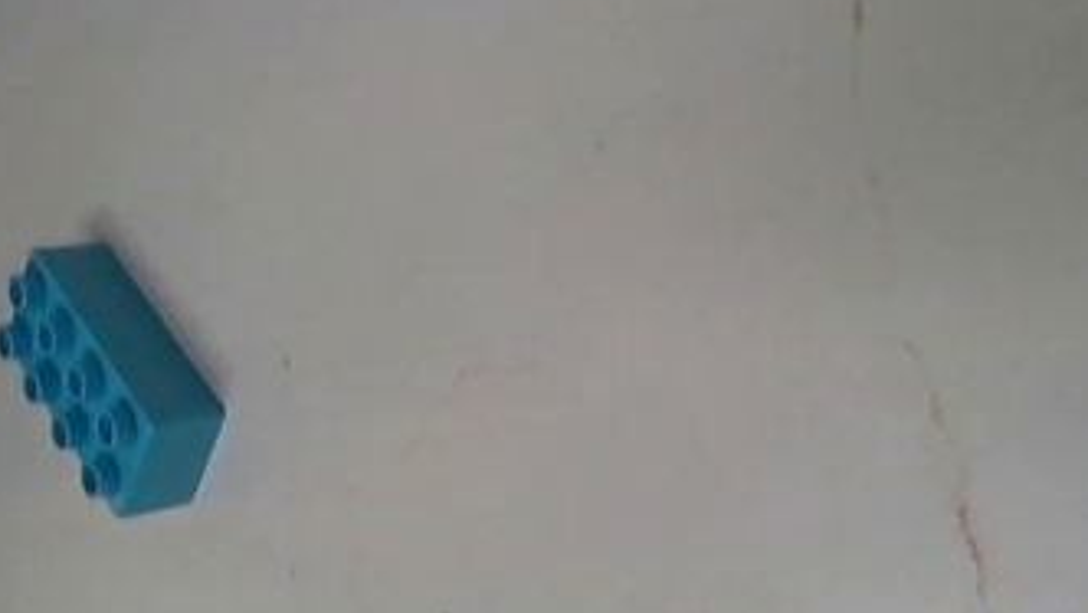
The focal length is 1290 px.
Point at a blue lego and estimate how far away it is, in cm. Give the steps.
Location: (132, 411)
Edge pixels: (26, 268), (189, 498)
Size in pixels = sqrt((189 - 26)^2 + (498 - 268)^2) = 282 px
True size ≈ 6.7 cm
Depth = focal length * true size / size in pixels = 1290 * 6.7 / 282 = 30.6 cm
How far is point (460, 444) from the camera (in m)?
0.25
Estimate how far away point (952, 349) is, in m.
0.18
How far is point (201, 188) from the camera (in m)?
0.29
